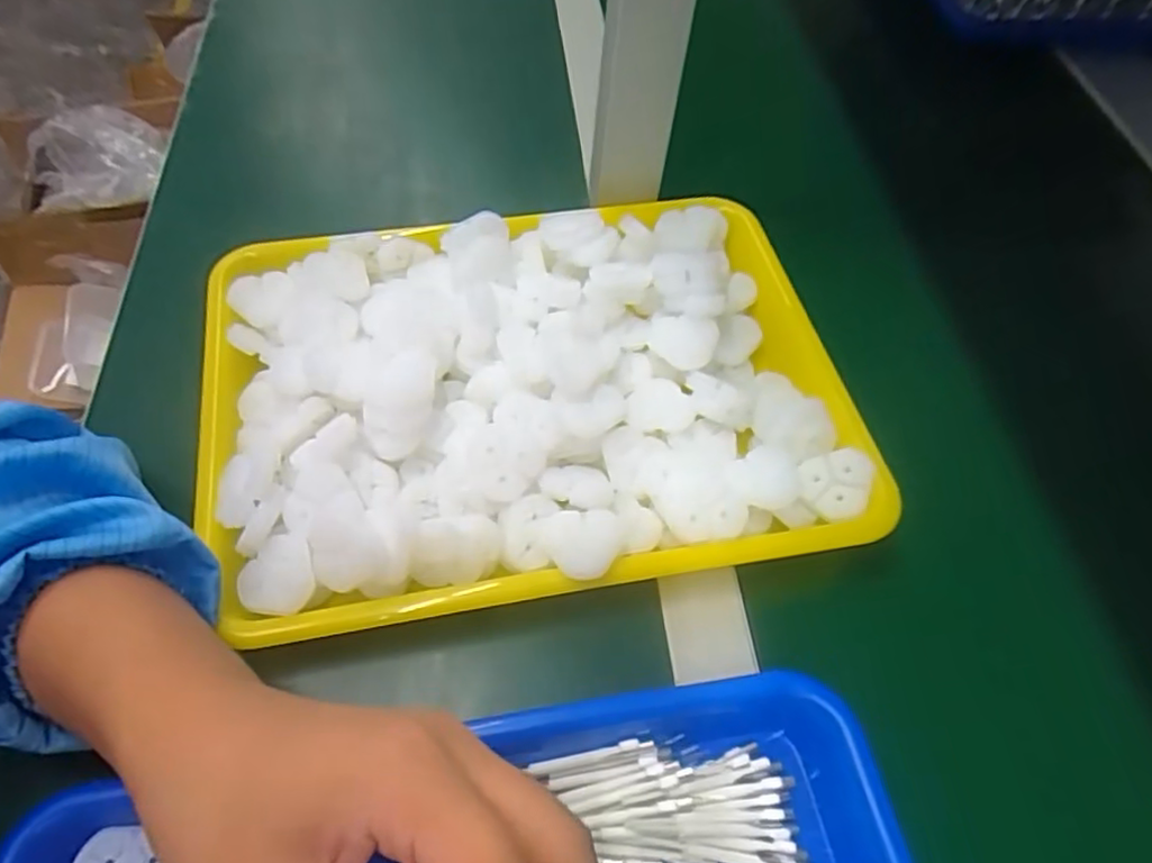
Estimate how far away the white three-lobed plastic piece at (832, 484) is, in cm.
35.9
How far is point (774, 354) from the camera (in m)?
0.360
